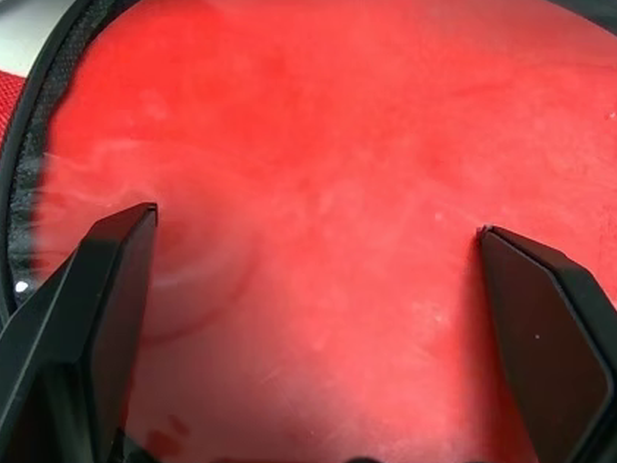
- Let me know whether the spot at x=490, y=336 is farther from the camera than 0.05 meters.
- yes
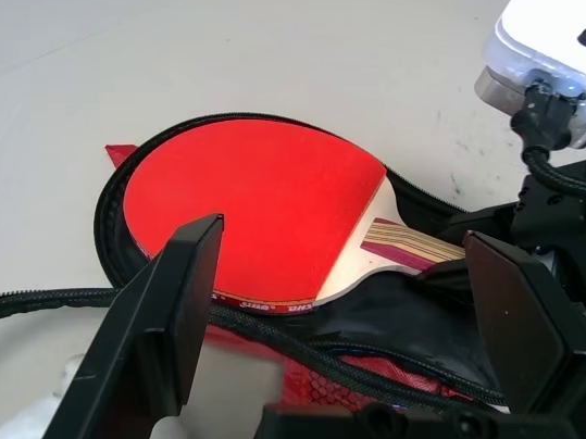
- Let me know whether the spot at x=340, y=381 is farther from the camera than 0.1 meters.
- yes
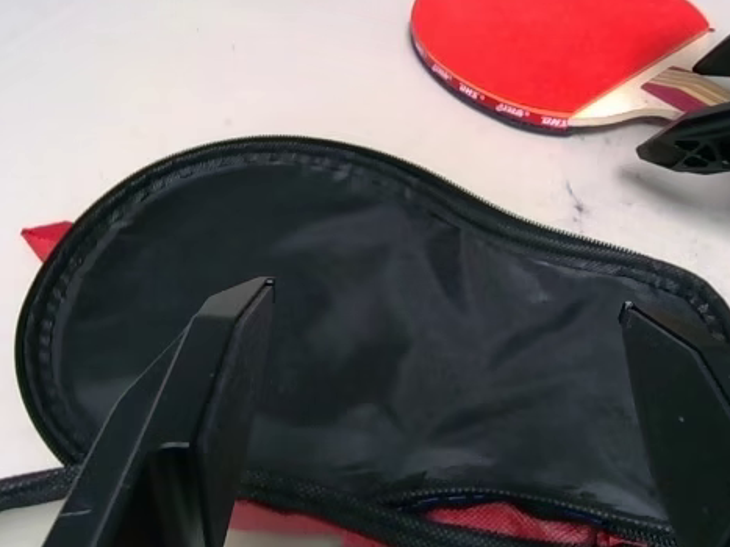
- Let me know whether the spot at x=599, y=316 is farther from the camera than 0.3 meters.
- no
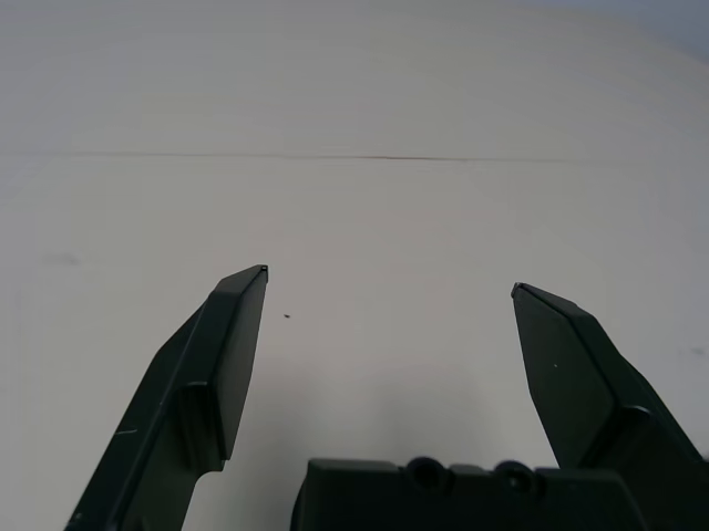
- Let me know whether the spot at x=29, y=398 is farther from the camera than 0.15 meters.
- yes
